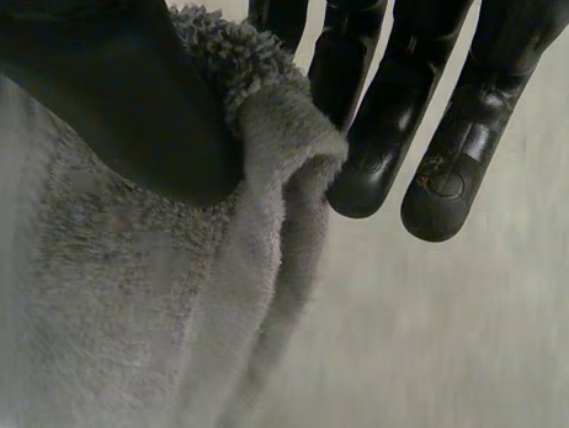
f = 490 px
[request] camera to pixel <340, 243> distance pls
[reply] 64.7 centimetres
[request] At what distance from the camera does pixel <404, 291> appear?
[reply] 64.5 centimetres
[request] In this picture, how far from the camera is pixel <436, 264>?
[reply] 63.1 centimetres
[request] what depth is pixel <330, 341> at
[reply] 67.0 centimetres
